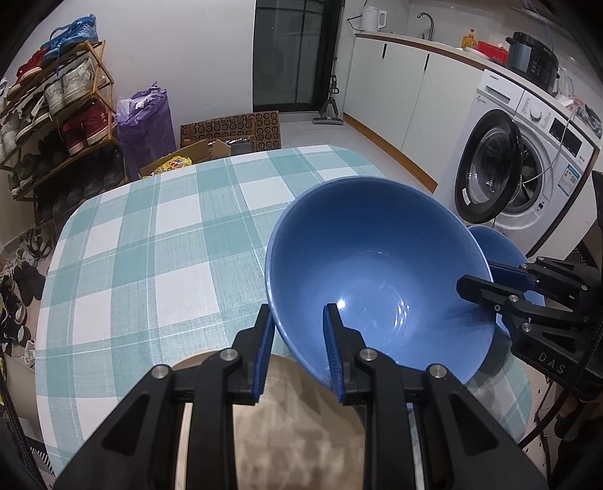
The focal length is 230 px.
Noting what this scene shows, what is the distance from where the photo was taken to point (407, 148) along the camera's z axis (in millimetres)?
1295

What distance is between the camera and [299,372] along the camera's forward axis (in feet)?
0.574

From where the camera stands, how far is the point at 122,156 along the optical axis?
0.715 meters

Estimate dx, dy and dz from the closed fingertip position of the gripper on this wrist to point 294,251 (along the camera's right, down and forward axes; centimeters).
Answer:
(-0.4, -3.4, 3.0)

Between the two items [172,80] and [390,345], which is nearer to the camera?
[390,345]

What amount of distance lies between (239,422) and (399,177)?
1.470 meters

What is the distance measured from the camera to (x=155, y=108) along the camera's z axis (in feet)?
1.852

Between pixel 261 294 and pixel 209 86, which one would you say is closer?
pixel 261 294

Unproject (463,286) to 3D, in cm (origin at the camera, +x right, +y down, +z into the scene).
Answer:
(12.0, 2.6, 13.7)

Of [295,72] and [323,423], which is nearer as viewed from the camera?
[323,423]

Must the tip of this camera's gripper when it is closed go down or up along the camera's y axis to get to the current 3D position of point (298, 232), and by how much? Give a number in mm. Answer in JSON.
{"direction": "up", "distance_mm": 48}

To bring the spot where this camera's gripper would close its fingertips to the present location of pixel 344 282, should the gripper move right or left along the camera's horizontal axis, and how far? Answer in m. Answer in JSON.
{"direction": "right", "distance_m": 0.040}

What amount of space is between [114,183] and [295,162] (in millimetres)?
801

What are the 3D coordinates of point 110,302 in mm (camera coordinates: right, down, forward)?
(-247, 68, 222)

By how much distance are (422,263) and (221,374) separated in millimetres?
190

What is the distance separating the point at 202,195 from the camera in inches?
14.26

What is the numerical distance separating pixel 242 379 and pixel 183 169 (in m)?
0.455

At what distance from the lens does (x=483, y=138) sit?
66.4 cm

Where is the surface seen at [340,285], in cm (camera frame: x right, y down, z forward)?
(3.6, 3.1, 19.8)

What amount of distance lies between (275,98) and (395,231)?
1835mm

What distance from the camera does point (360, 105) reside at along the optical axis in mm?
1558

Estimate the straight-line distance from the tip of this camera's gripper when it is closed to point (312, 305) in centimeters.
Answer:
4.6

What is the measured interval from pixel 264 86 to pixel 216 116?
2.633 ft

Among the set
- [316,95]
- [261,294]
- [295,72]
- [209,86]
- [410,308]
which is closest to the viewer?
[410,308]

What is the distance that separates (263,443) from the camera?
0.488 feet

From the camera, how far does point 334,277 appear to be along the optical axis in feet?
0.647

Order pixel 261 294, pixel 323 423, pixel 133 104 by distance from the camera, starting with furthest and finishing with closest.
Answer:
pixel 133 104, pixel 261 294, pixel 323 423
